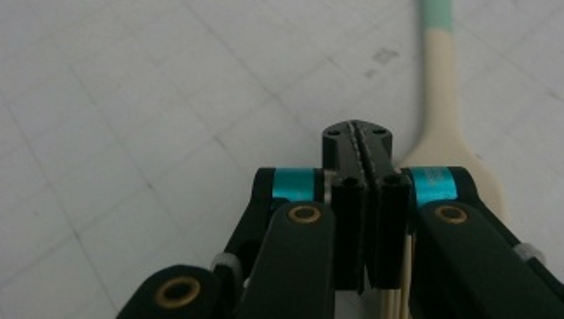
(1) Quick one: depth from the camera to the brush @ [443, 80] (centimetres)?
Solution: approximately 12.2 cm
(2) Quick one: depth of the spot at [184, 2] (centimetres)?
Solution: approximately 15.0 cm
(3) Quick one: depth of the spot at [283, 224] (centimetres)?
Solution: approximately 6.7 cm
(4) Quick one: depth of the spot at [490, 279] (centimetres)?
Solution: approximately 5.3 cm
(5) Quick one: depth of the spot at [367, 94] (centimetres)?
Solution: approximately 12.3 cm
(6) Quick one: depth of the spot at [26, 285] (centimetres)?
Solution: approximately 10.9 cm
